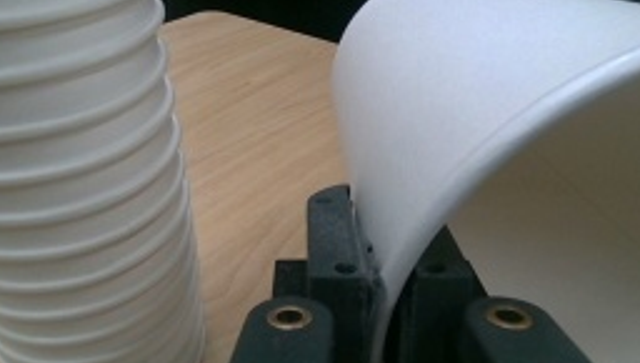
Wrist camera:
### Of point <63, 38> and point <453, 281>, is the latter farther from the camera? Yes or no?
no

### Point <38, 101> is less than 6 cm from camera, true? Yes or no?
no

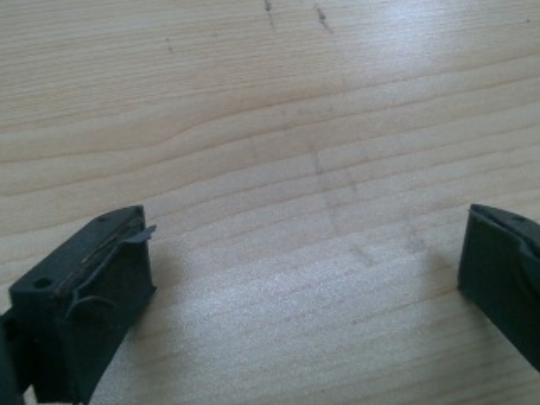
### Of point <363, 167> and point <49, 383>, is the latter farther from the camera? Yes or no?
no

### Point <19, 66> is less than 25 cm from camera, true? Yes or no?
yes

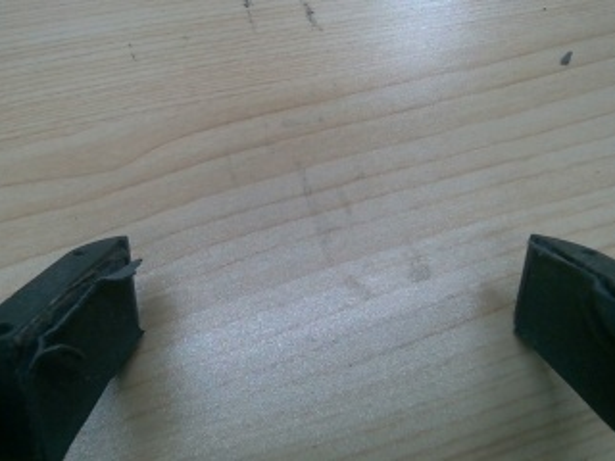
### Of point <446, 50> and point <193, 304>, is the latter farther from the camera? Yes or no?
no

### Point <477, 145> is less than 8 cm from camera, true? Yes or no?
no

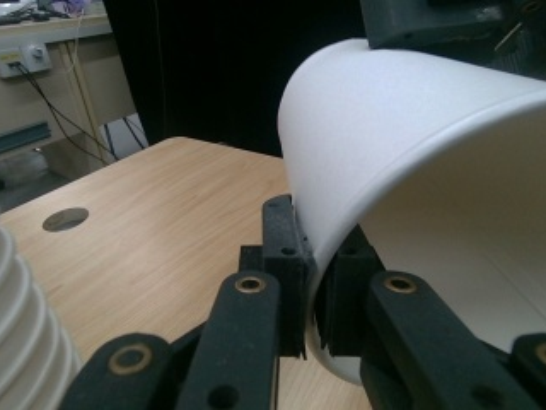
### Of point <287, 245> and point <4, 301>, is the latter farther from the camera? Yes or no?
yes

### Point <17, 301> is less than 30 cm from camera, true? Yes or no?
yes

